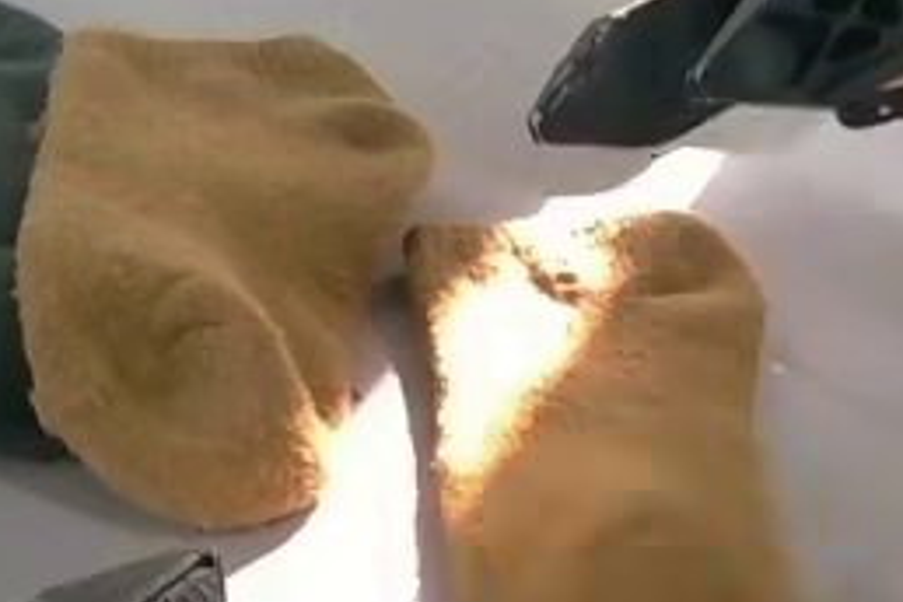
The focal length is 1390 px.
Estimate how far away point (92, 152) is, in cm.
28.3
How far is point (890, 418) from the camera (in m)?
0.354
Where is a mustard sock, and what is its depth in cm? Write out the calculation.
Location: (222, 183)
Edges: (24, 204), (362, 320)
Size in pixels = √((362 − 24)² + (320 − 204)²) = 357 px
Actual size ≈ 7.8 cm
Depth = focal length × actual size ÷ size in pixels = 1390 × 7.8 ÷ 357 = 30.4 cm
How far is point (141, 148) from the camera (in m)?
0.291
